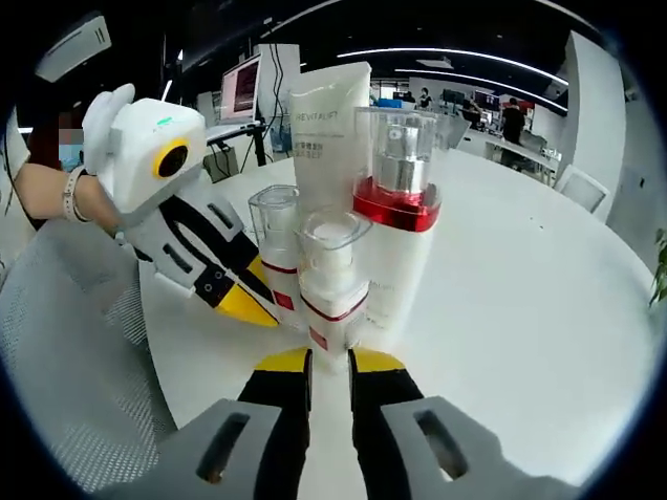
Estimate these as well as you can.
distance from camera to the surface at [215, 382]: 138 mm.
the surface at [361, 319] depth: 118 mm.
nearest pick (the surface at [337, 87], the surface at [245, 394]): The surface at [245, 394].
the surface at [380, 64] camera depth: 4149 mm.
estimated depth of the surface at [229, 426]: 44 mm.
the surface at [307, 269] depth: 93 mm.
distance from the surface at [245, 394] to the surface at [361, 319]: 73 mm.
